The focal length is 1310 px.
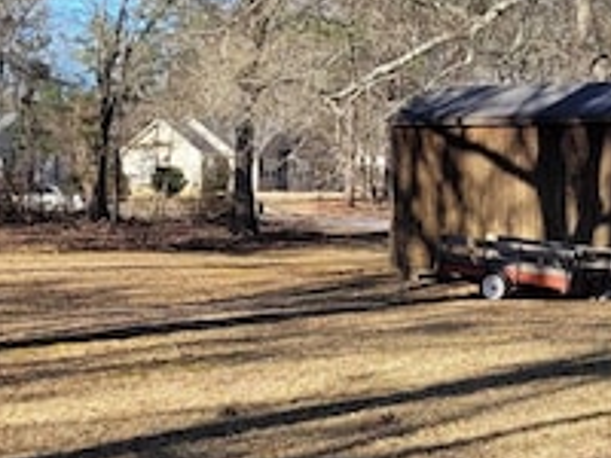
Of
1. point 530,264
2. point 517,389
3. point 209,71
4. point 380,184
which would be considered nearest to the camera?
point 517,389

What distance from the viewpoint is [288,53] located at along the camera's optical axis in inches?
1002

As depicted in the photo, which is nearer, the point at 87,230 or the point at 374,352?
the point at 374,352

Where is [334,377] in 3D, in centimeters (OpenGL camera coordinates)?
(21, -103, -919)

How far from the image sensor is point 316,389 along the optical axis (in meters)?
8.70

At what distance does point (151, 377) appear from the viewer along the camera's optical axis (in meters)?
9.45

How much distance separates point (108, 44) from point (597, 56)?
17.5m

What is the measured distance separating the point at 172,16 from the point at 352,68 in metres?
8.87

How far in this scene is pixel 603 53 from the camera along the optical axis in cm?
2162

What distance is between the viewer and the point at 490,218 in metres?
17.8

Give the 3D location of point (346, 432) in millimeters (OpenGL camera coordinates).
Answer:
(234, -1128, -7307)

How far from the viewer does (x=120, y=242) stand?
2796 centimetres

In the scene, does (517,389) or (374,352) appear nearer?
(517,389)

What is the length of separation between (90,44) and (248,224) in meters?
12.0

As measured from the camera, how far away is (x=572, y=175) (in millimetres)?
16997

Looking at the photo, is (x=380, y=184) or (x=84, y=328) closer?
(x=84, y=328)

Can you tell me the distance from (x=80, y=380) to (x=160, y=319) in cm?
399

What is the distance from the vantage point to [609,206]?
1667cm

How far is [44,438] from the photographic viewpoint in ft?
24.2

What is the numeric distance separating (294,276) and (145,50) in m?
18.5

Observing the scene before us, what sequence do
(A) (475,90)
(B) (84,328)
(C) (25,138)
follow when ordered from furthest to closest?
(C) (25,138), (A) (475,90), (B) (84,328)

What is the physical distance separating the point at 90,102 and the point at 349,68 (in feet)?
45.8

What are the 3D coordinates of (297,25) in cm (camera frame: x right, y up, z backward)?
(-11, 369, -2410)
